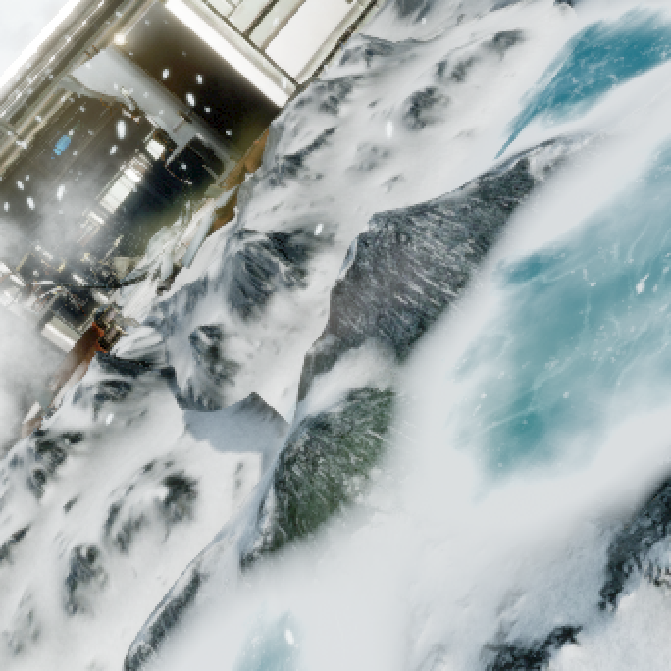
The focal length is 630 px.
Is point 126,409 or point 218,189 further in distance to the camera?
point 218,189

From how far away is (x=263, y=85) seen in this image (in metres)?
10.0

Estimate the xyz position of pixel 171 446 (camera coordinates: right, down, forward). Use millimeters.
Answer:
(-1384, 895, 5250)

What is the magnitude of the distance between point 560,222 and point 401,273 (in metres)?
0.96

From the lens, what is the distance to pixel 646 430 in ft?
8.45

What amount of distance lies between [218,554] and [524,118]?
4303 mm

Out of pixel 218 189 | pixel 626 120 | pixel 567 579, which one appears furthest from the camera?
pixel 218 189

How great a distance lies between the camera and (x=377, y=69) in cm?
699

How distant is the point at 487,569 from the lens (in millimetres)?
2545

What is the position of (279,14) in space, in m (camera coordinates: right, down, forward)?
(-0.94, -5.36, 9.83)

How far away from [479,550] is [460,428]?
0.78 meters

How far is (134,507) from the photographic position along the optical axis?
477 centimetres

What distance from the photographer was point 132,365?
635cm

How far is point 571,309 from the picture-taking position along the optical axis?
3472mm

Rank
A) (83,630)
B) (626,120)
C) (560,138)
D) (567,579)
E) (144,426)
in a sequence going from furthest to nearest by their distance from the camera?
(144,426) → (83,630) → (560,138) → (626,120) → (567,579)

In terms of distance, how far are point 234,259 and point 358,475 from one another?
2696 mm

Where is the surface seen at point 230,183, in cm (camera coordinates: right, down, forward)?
(-150, -217, 856)

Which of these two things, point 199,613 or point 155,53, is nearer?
point 199,613

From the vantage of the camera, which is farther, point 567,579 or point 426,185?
point 426,185

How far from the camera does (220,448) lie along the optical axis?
489 cm

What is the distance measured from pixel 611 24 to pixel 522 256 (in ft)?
8.28

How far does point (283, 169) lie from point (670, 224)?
12.9 ft

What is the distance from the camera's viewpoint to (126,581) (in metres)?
4.57
